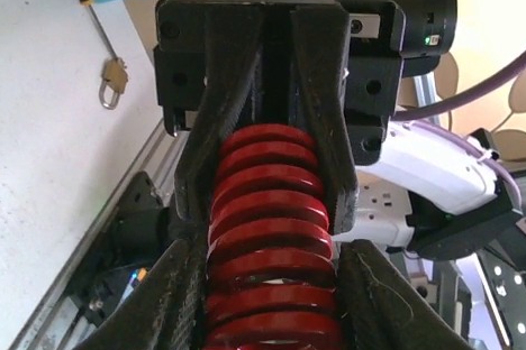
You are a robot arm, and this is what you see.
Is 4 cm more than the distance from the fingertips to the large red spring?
Yep.
